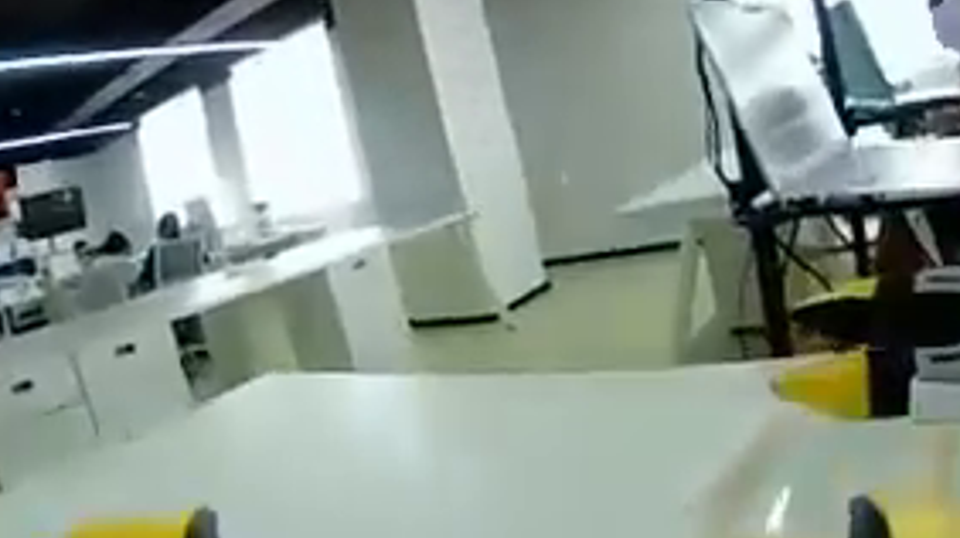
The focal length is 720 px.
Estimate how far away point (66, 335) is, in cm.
235.4
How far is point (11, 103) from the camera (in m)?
4.783
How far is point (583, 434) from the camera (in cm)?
64.3
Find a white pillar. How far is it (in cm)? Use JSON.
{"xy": [434, 134], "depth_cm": 440.2}
